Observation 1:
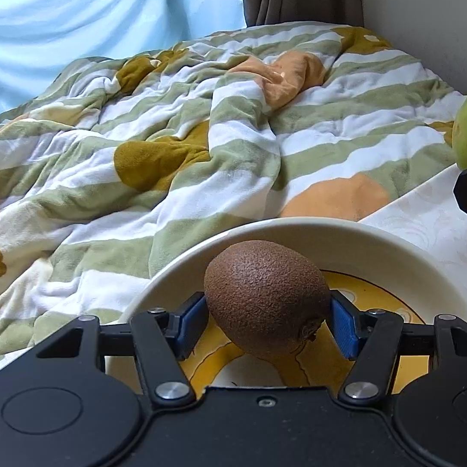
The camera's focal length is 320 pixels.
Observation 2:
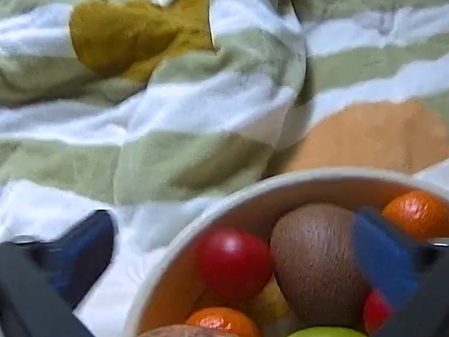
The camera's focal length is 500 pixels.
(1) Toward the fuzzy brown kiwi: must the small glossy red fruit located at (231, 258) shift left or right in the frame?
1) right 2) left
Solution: 1
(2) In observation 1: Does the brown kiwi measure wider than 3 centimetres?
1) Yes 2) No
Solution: 1
